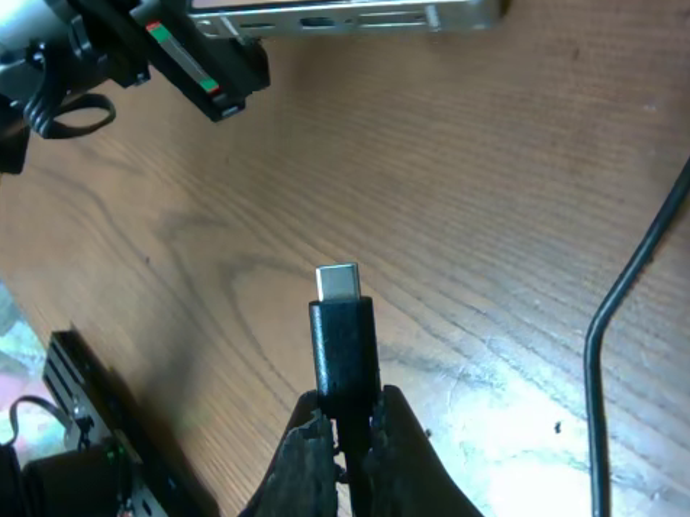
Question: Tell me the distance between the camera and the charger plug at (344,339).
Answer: 90 mm

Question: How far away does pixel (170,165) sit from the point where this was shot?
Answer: 402 mm

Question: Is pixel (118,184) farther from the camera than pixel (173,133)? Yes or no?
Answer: Yes

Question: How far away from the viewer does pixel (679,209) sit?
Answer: 172 mm

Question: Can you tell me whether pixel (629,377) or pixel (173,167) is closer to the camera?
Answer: Pixel (629,377)

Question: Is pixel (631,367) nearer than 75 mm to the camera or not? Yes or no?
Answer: No

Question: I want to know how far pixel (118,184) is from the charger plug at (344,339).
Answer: 445 mm

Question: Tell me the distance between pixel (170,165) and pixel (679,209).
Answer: 362 mm

